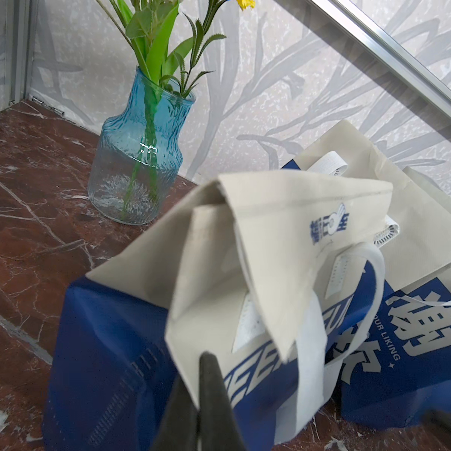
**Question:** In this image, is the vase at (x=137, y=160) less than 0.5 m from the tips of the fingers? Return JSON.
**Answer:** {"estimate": true}

